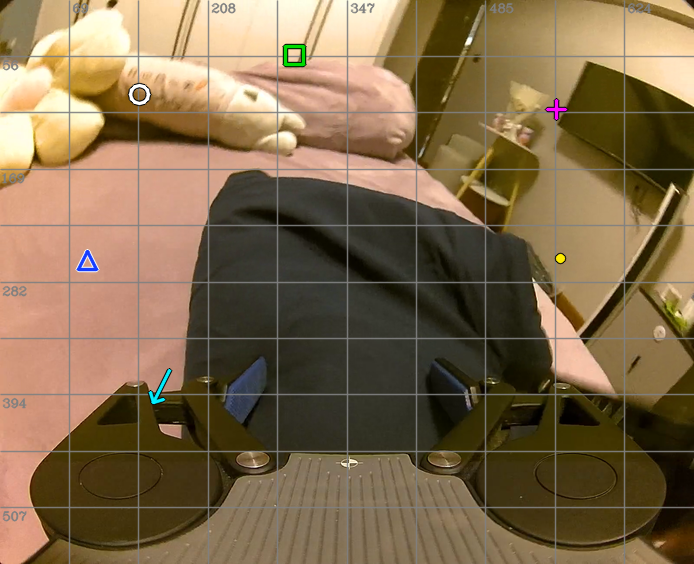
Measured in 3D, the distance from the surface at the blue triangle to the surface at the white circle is 43.7 centimetres.
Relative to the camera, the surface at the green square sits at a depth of 161.5 centimetres.
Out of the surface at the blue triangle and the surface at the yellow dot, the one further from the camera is the surface at the yellow dot.
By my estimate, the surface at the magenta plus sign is 161.7 centimetres from the camera.
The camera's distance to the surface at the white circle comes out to 45.9 centimetres.
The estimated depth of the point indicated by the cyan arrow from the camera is 8.0 centimetres.
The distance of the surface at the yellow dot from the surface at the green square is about 207.3 centimetres.
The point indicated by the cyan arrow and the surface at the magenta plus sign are 245.4 centimetres apart.
